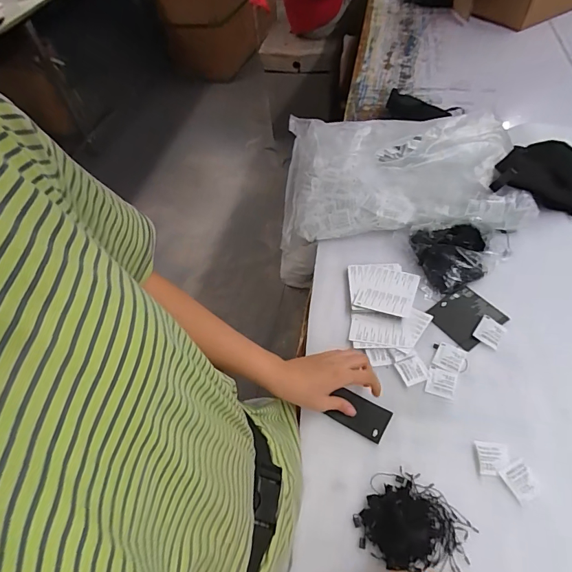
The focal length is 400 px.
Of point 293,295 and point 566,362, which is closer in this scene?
point 566,362

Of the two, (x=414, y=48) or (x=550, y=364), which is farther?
(x=414, y=48)

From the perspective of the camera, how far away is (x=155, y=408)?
0.232 m

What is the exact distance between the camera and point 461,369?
0.583 metres

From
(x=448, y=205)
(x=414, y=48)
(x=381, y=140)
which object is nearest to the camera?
(x=448, y=205)

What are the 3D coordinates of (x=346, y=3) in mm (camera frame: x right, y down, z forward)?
(321, -1508, 2146)

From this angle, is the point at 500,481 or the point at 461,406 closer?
the point at 500,481

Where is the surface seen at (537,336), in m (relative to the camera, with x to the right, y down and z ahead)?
(0.393, 0.079, 0.628)

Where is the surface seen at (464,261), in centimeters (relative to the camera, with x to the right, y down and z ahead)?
(29.6, -4.1, 66.7)

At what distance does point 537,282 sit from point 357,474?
0.443 meters

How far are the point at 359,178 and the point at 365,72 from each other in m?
0.656

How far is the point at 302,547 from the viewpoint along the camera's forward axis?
1.536ft

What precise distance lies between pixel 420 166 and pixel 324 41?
5.186ft

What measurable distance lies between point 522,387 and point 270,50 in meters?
2.057

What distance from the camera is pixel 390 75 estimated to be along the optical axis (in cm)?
122.5

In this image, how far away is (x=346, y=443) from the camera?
1.750ft

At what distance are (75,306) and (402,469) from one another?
0.454 m

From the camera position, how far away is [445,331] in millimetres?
627

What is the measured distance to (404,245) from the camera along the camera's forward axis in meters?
0.729

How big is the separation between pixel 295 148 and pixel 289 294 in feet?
2.547

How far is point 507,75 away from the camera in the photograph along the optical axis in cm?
108.4

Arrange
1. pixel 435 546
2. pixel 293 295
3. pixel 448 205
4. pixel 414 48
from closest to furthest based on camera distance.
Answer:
pixel 435 546 < pixel 448 205 < pixel 414 48 < pixel 293 295

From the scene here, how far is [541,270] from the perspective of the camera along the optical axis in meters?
0.688
